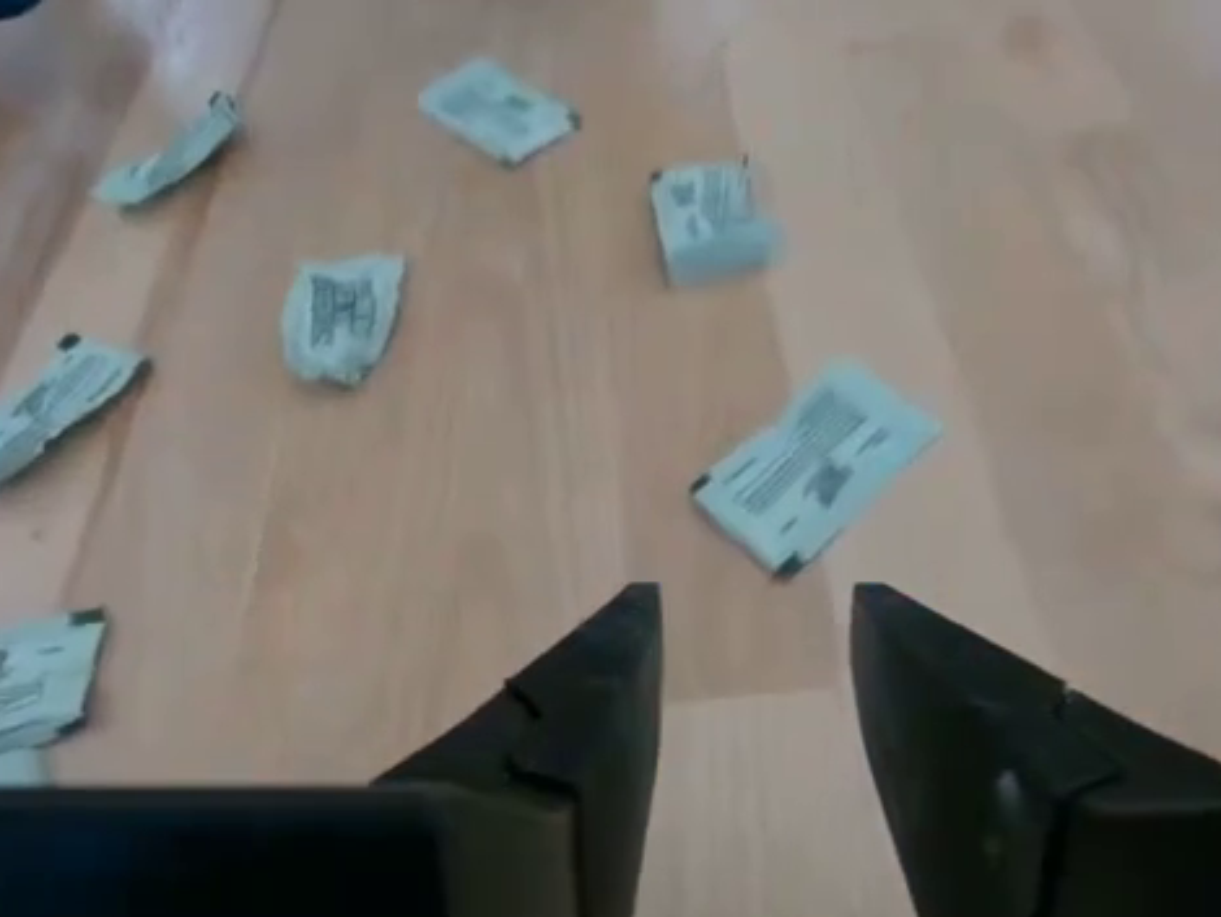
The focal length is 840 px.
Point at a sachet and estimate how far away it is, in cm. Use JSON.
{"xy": [817, 468], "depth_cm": 21.5}
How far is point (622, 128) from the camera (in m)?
0.299
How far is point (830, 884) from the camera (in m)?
0.163
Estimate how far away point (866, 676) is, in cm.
9.8
